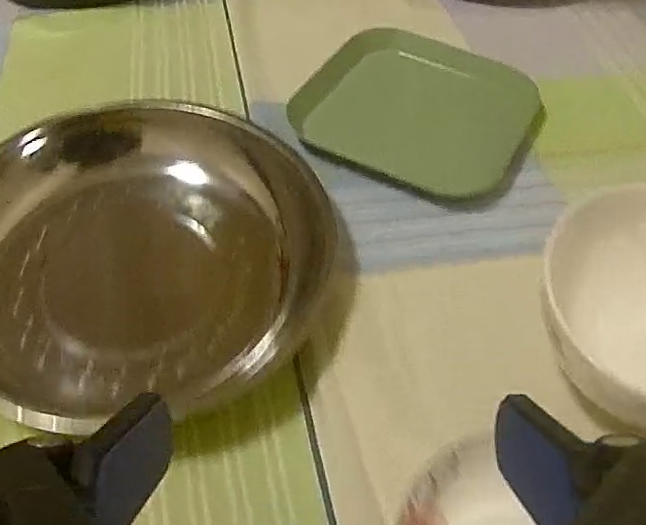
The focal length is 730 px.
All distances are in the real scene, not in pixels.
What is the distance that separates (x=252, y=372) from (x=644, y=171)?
28.7 centimetres

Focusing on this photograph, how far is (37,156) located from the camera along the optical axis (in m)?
0.39

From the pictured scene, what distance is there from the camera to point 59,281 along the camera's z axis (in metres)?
0.36

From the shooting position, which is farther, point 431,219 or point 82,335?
point 431,219

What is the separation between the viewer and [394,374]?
1.115 feet

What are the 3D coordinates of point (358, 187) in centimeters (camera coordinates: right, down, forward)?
(2.0, -4.4, 41.9)

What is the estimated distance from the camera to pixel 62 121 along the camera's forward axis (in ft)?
1.33

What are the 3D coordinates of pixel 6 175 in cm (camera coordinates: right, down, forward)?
(-17.7, -4.7, 37.6)

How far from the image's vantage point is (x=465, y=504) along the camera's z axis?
0.30 metres

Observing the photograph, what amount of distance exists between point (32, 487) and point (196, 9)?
0.51m

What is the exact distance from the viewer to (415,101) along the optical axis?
1.514ft

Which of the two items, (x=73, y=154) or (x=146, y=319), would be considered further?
(x=73, y=154)

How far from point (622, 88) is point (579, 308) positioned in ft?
0.79

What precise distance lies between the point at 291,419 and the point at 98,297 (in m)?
0.12

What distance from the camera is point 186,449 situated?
0.32 meters

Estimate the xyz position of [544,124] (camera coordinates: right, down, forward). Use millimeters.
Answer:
(146, -90, 458)

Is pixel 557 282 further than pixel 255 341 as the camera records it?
No

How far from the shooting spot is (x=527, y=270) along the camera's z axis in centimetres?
38.1

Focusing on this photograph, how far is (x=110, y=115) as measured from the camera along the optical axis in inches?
16.26

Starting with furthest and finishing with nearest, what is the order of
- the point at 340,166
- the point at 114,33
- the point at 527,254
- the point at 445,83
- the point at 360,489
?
the point at 114,33 > the point at 445,83 > the point at 340,166 > the point at 527,254 > the point at 360,489

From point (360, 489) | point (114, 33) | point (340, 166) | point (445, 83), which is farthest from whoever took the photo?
point (114, 33)

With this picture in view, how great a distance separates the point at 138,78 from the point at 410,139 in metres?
0.20

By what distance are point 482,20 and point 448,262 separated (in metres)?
0.25
